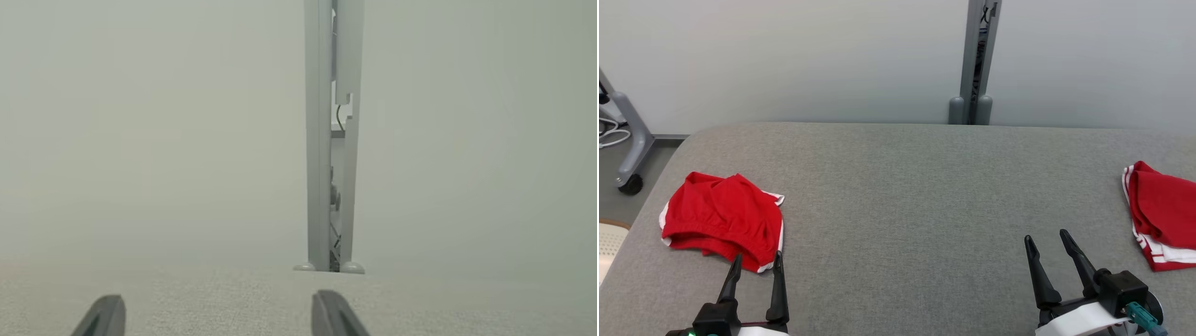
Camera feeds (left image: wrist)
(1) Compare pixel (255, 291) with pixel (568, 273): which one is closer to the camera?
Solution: Pixel (255, 291)
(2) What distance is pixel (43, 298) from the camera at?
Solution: 38.8 centimeters
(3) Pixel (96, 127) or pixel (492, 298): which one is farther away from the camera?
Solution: Pixel (96, 127)
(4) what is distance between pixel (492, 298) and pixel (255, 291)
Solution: 19.6 centimeters
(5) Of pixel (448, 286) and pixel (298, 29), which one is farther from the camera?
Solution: Pixel (298, 29)
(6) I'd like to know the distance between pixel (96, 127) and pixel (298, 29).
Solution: 33.8 centimeters
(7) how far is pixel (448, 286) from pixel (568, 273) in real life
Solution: 36.3 centimeters
